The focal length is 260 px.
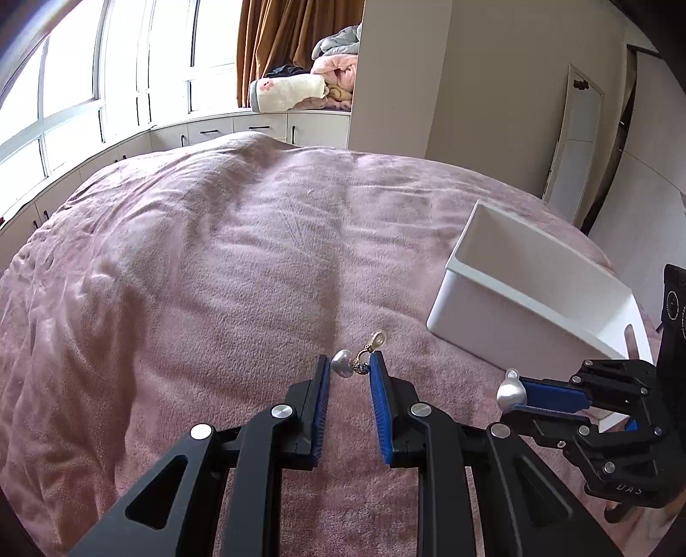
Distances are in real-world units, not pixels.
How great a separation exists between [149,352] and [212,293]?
8.6cm

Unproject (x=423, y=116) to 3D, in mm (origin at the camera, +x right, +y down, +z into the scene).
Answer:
(358, -826, 975)

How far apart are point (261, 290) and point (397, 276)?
0.159m

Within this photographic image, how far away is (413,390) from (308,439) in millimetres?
45

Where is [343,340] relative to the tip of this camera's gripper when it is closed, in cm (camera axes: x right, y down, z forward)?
(-0.2, 0.7, 11.2)

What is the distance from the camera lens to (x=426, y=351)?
24.5 centimetres

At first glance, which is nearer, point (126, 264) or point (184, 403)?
point (184, 403)

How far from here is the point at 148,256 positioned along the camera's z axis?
0.809 ft

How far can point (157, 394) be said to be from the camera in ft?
0.534

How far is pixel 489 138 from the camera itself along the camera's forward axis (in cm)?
104.7

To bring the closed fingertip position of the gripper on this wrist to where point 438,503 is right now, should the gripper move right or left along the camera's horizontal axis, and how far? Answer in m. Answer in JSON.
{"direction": "right", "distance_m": 0.021}

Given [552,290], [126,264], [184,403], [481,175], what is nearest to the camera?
[184,403]

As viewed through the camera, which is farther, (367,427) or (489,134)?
(489,134)

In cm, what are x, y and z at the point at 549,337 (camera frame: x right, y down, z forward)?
(18.0, 3.8, 18.1)

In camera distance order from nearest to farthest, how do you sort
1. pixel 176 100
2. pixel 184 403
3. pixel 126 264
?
pixel 184 403 < pixel 126 264 < pixel 176 100

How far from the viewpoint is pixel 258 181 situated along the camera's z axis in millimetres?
451

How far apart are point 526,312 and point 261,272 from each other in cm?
25.7

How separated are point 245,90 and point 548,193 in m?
2.207

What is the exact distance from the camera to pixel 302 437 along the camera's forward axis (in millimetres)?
73

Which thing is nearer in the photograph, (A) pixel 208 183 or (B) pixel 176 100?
(A) pixel 208 183

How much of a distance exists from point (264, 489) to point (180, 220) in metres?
0.346

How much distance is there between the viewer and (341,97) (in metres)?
1.243

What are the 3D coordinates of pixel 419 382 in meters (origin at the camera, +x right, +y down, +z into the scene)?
(0.065, 0.077, 0.218)

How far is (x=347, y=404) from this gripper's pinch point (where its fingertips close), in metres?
0.085

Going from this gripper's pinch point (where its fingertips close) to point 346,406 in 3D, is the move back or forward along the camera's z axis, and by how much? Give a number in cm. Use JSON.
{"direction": "forward", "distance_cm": 6.5}

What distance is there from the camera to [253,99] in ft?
3.753

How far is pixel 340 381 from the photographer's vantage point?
0.696 feet
